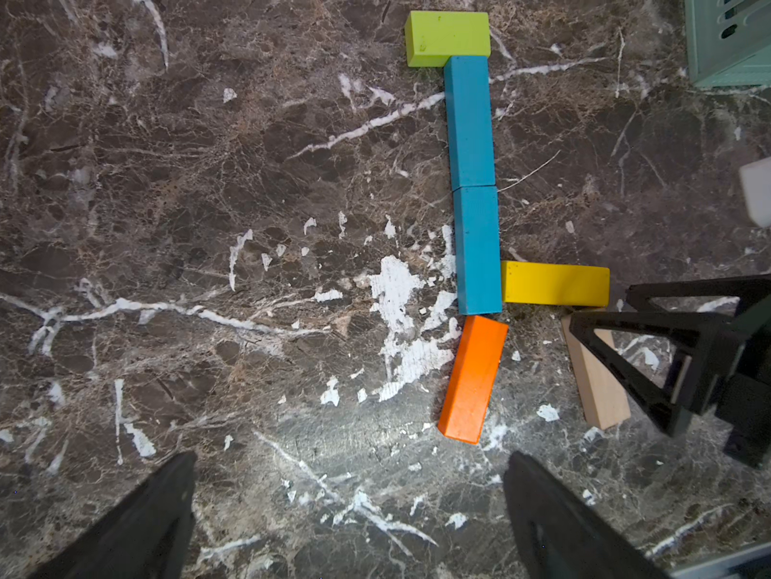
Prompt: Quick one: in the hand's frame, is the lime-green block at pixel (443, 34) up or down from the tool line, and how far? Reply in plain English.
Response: Moving 0.137 m up aligns it.

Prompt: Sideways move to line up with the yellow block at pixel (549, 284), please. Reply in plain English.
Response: Should be 0.155 m to the right.

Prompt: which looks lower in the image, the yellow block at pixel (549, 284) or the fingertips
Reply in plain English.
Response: The fingertips are lower in the image.

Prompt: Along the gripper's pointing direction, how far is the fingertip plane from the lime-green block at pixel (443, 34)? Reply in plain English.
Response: 0.227 m more.

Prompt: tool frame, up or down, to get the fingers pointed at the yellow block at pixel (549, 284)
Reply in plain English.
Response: You'd move down.

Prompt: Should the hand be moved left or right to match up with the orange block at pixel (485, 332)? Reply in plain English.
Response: The answer is right.

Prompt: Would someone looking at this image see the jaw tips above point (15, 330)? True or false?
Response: False.

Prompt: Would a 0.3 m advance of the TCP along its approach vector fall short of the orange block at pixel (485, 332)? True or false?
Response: False

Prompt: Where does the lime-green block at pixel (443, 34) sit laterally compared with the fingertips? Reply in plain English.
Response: From here, 0.068 m to the right.

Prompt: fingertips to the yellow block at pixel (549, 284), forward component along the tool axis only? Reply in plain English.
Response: The yellow block at pixel (549, 284): 0.164 m.

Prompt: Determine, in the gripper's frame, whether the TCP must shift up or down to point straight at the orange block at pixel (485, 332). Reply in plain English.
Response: You'd move down.

